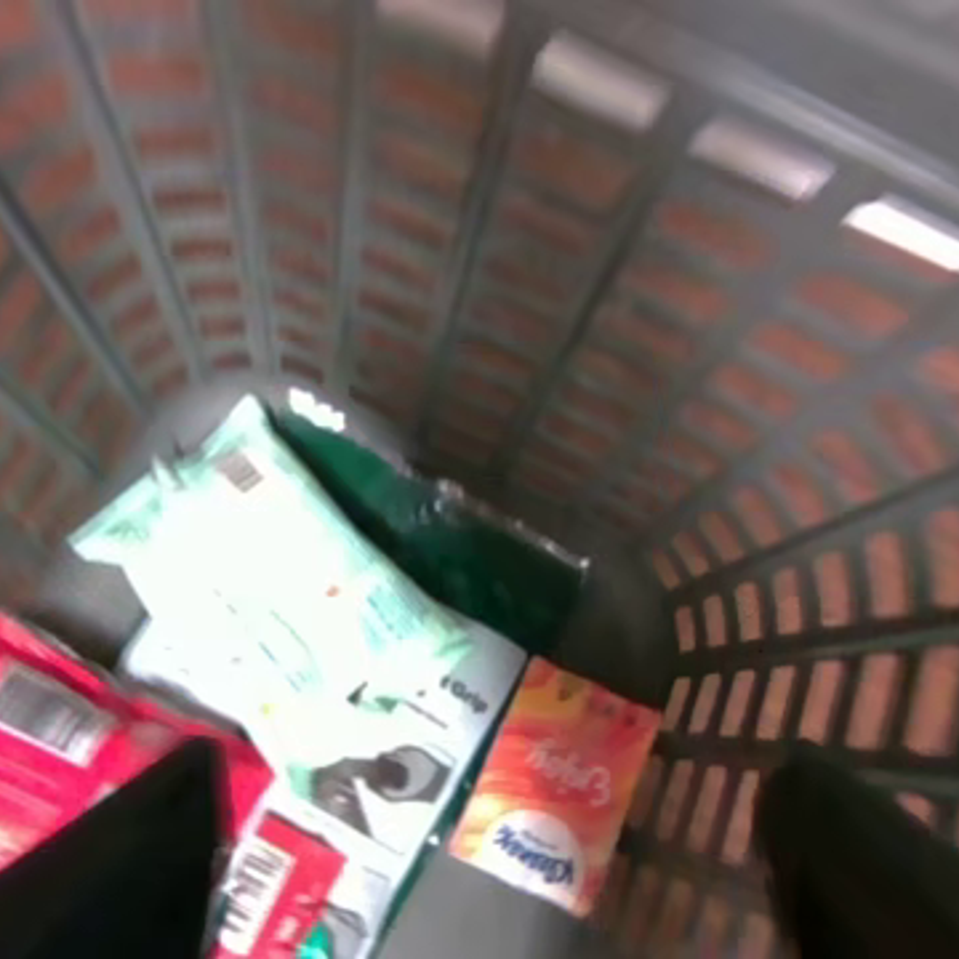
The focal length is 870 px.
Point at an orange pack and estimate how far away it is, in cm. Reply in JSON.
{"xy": [558, 789], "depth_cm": 30.9}
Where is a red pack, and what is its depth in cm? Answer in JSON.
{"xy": [3, 749], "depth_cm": 27.3}
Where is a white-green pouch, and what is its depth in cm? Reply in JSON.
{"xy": [299, 574], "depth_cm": 30.8}
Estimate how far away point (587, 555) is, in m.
0.345
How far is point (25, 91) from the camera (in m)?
0.190
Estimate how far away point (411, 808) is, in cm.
31.0
